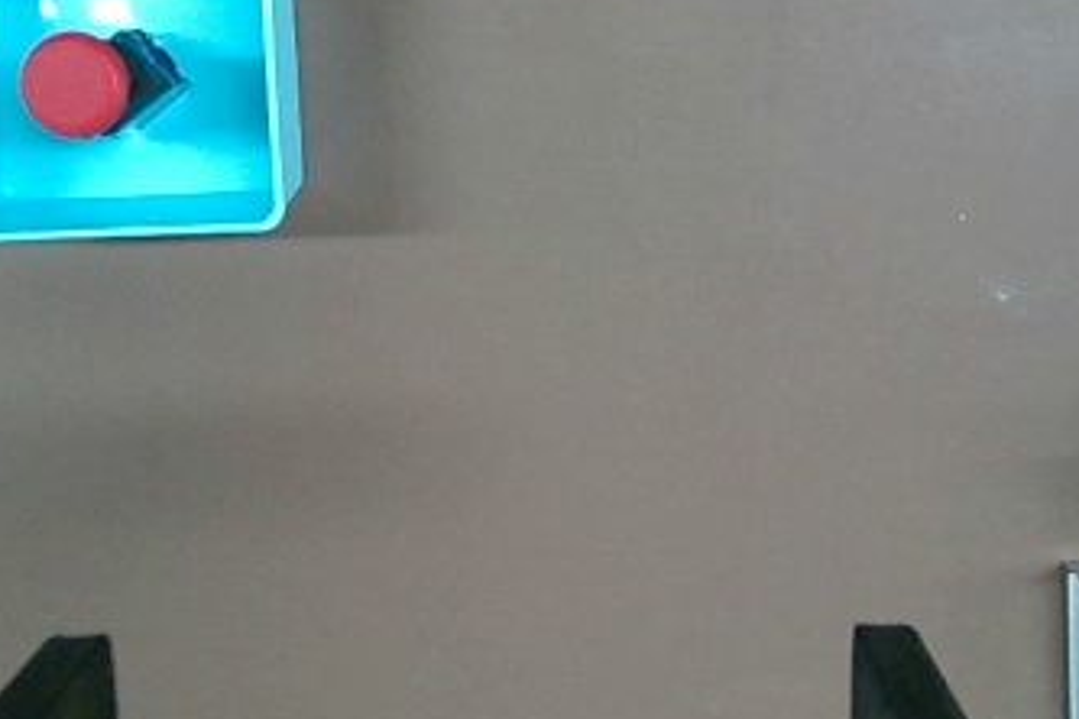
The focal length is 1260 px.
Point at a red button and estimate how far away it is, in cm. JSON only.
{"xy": [76, 76], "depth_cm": 44.2}
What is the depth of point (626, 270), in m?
0.540
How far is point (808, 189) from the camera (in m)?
0.537
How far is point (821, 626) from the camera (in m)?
0.556
